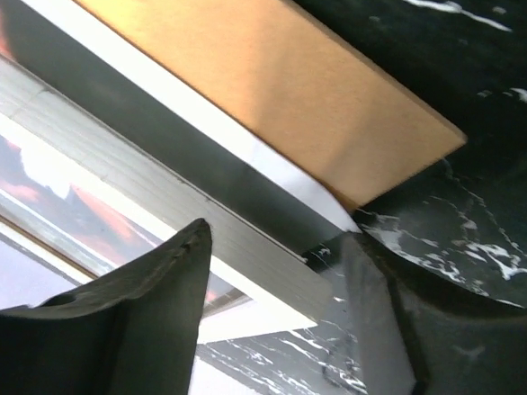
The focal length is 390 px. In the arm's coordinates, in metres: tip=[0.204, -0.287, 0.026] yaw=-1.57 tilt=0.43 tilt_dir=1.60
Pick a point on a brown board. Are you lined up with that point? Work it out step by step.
Brown board: at (203, 16)
Where the gripper would land: (278, 225)
Offset right in the picture ≈ -0.020 m
Offset up in the picture ≈ 0.079 m
Picture right, in the arm's axes = (cos(yaw), sin(yaw)) = (cos(-1.57), sin(-1.57)) = (0.001, -1.000)
Picture up, in the arm's axes = (-sin(yaw), cos(yaw)) = (1.000, 0.001)
Move = offset right × picture right + offset up × picture up = -0.020 × (0.001, -1.000) + 0.079 × (1.000, 0.001) = (0.079, 0.020) m
New position = tip + move = (0.204, -0.287) + (0.079, 0.020) = (0.283, -0.267) m
Length of the move = √(0.079² + 0.020²) = 0.081 m
Lined up (within 0.02 m)? 0.081 ≥ 0.02, so no
